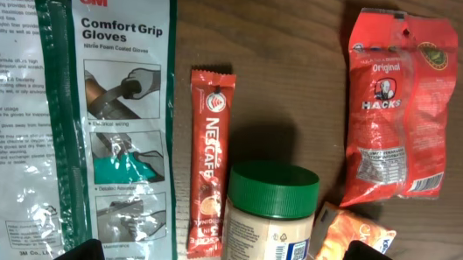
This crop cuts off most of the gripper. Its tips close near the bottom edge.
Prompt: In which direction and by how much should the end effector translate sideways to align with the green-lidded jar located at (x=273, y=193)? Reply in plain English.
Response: Estimate: 3.4cm right.

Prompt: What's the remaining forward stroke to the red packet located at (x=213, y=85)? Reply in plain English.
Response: Around 14.0cm forward.

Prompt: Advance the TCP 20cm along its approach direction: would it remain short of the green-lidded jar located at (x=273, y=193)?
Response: No.

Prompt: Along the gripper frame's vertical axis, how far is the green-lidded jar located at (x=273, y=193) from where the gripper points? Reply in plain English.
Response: Go 3.0cm down.

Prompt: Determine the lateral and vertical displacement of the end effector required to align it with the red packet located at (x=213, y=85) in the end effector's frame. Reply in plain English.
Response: It's 0.6cm left and 2.6cm up in the gripper's frame.

